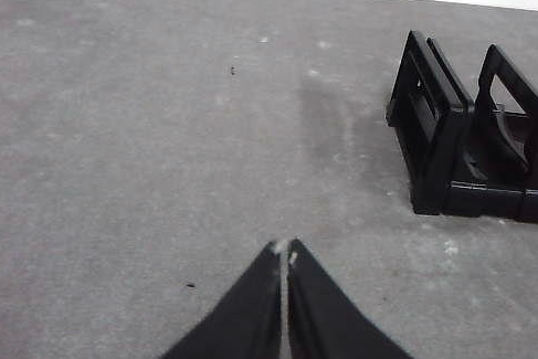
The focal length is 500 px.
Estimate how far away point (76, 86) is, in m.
0.411
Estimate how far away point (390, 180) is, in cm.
34.9
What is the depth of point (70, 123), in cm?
36.6
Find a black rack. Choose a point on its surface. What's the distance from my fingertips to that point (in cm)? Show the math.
Where the fingertips would meet: at (288, 256), depth ≈ 12.3 cm
Black rack: at (535, 166), depth ≈ 32.2 cm
Ahead = object depth − fingertip depth = 32.2 − 12.3 = 19.9 cm
Right of the fingertips ≈ 15.9 cm
Down from the fingertips ≈ -1.0 cm
Straight-line distance = √(ahead² + right² + down²) = √(19.9² + 15.9² + (-1.0)²) = 25.5 cm
